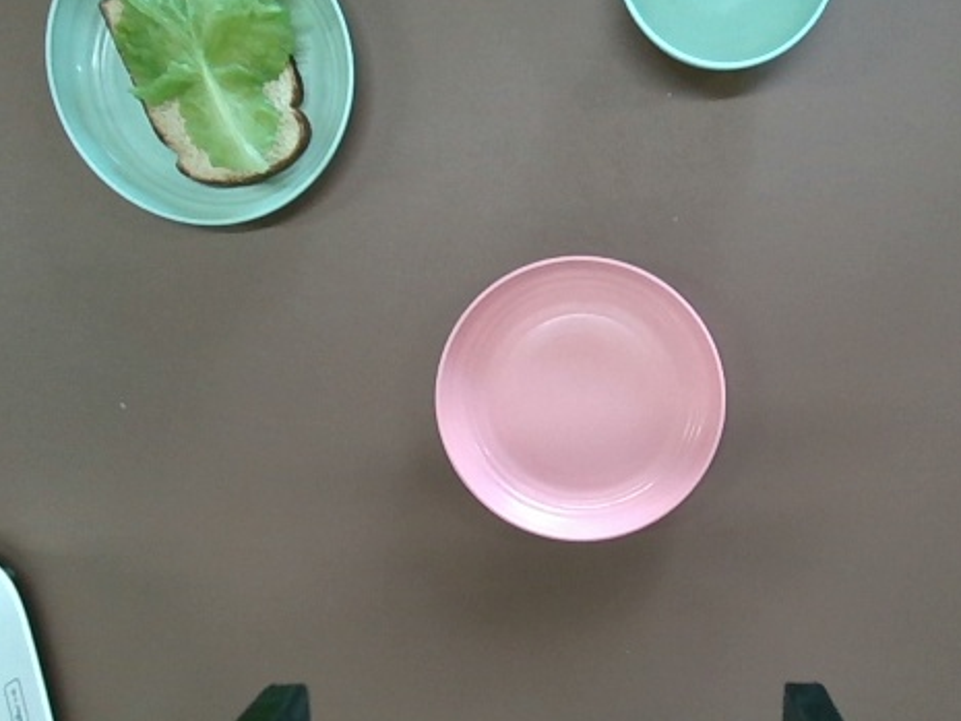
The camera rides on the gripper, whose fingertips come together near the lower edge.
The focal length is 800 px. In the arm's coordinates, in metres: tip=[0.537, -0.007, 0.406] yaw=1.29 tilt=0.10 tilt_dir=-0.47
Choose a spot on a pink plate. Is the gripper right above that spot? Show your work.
Pink plate: pixel (581, 389)
Spot straight below the gripper: (596, 377)
Error right in the image ~ -0.010 m
Error up in the image ~ -0.008 m
Image right, in the arm's axes = (cos(yaw), sin(yaw)) = (cos(1.29), sin(1.29)) = (0.277, 0.961)
Image up, in the arm's axes = (-sin(yaw), cos(yaw)) = (-0.961, 0.277)
Move = error right * image right + error up * image up = -0.010 * (0.277, 0.961) + (-0.008) * (-0.961, 0.277) = (0.005, -0.012) m
Target = tip + move = (0.537, -0.007) + (0.005, -0.012) = (0.542, -0.019) m
Length of the move = sqrt(0.005**2 + (-0.012)**2) = 0.013 m
Lined up (within 0.02 m)? 0.013 < 0.02, so yes
